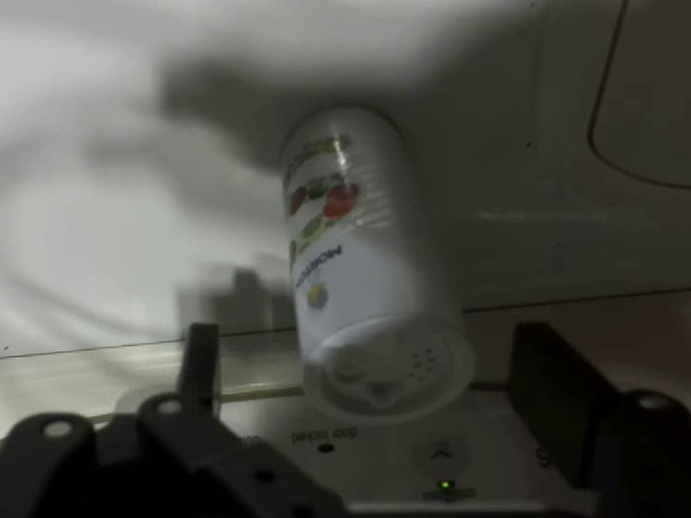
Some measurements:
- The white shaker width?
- 1.4 inches.
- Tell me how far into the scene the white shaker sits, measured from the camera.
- 6.4 inches.
